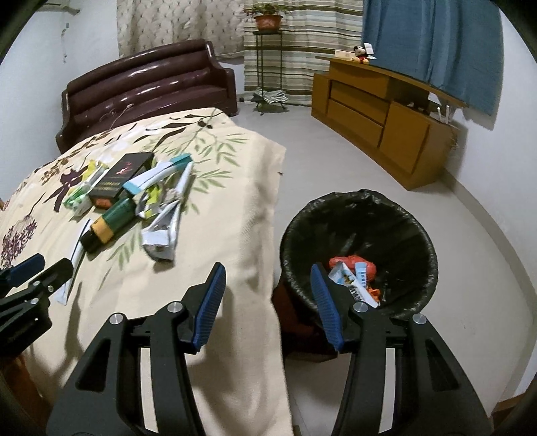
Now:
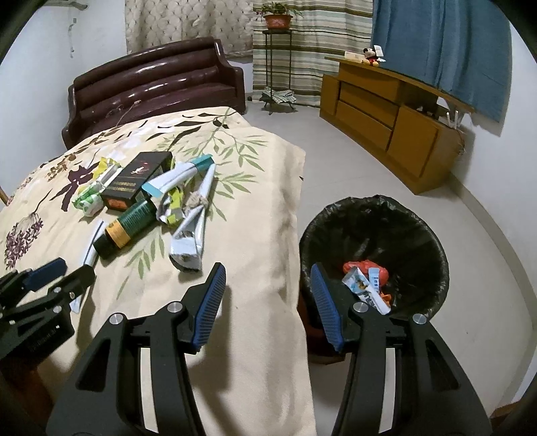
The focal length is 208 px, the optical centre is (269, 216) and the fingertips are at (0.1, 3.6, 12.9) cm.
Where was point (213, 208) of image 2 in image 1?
[189, 203]
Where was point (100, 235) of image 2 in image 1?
[86, 232]
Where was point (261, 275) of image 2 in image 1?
[230, 266]
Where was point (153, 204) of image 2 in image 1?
[134, 201]
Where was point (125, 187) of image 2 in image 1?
[110, 187]
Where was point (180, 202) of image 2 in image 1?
[158, 198]
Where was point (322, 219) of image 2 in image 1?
[305, 215]
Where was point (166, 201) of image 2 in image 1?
[145, 197]
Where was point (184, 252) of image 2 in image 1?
[156, 243]
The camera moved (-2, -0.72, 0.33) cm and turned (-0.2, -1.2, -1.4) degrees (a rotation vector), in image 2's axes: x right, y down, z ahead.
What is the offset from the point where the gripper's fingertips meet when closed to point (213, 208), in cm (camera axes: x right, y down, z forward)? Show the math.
Match in image 1: (189, 203)
Lens distortion: too large to triangulate
Depth ≈ 17.8 cm
Right of the camera = (x - centre x) * depth / focal length = (213 - 269) * 17.8 / 208 = -4.8 cm
Down from the camera = (y - centre y) * depth / focal length = (208 - 216) * 17.8 / 208 = -0.7 cm
Offset = (right, down, depth) - fingertips = (-4.8, -0.7, 17.8) - (0.1, 3.6, 12.9) = (-4.9, -4.3, 4.9) cm
Is that point where the fingertips would close? no
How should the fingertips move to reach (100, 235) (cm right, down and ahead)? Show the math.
Match in image 1: (86, 232)
Lens distortion: too large to triangulate
Depth ≈ 13.6 cm
Right of the camera ≈ -14.6 cm
Down from the camera ≈ 1.7 cm
Offset = (right, down, depth) - fingertips = (-14.6, 1.7, 13.6) - (0.1, 3.6, 12.9) = (-14.7, -1.9, 0.7) cm
Is that point where the fingertips would close? no
